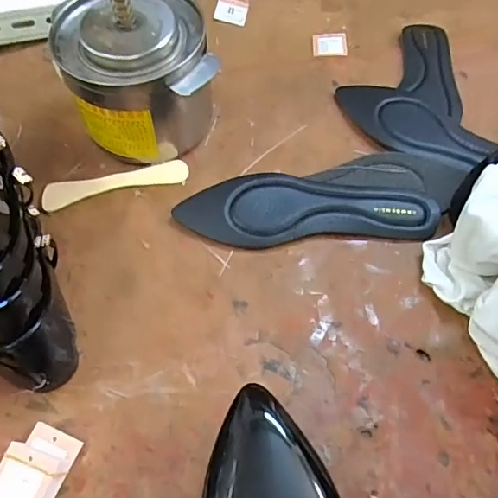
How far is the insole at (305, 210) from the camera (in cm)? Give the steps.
Endpoints: (172, 210), (440, 210)
Physical size ≈ 25.1 cm
Size in the image = 440 - 172 = 268 px
Focal length ≈ 500 px
Depth = focal length · physical size / size in the image = 500 · 25.1 / 268 = 46.8 cm
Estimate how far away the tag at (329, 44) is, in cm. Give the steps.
Endpoints: (312, 44), (347, 44)
Physical size ≈ 4.2 cm
Size in the image = 347 - 312 = 35 px
Depth = focal length · physical size / size in the image = 500 · 4.2 / 35 = 60.0 cm
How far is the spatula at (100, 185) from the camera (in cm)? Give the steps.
Endpoints: (41, 200), (188, 167)
Physical size ≈ 14.9 cm
Size in the image = √((188 - 41)² + (200 - 167)²) = 151 px
Depth = focal length · physical size / size in the image = 500 · 14.9 / 151 = 49.3 cm
